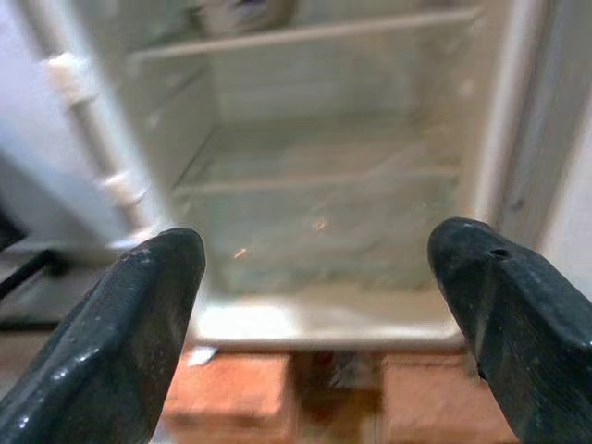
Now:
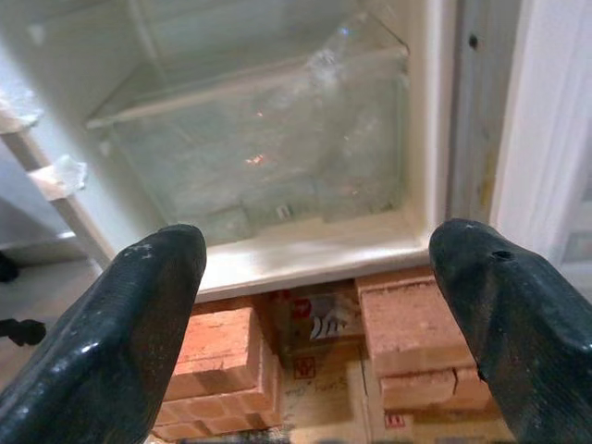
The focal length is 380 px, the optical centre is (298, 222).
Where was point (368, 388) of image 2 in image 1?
[379, 439]
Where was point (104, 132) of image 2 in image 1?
[185, 198]
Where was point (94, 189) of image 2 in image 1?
hidden
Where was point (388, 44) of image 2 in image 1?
[443, 163]
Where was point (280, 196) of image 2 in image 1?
[326, 264]
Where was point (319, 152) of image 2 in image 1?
[367, 235]
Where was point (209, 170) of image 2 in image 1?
[268, 236]
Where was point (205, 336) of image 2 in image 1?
[245, 379]
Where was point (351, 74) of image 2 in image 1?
[407, 182]
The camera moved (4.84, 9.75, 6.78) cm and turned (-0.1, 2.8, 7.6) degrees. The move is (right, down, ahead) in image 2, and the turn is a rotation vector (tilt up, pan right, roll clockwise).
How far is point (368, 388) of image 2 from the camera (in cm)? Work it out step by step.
In image 1: (379, 439)
Lens distortion: small
Without the rotation = (379, 439) rotated by (0.1, -2.8, -7.6) degrees = (387, 425)
Parallax in y = 425 - 388 = 37 px
Pixels from centre = 425 - 222 = 203 px
Depth = (focal length · move down - pixels from centre · move ahead) / parallax = (380 · 9.75 - 203 · 6.78) / 37 = (3705 - 1376.34) / 37 = 2328.66 / 37 = 62.9 cm
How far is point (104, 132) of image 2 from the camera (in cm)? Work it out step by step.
In image 1: (185, 198)
Lens distortion: small
Without the rotation = (185, 198) rotated by (0.1, -2.8, -7.6) degrees = (162, 214)
Parallax in y = 214 - 132 = 82 px
Pixels from centre = 214 - 222 = -8 px
Depth = (focal length · move down - pixels from centre · move ahead) / parallax = (380 · 9.75 - (-8) · 6.78) / 82 = (3705 - (-54.24)) / 82 = 3759.24 / 82 = 45.8 cm
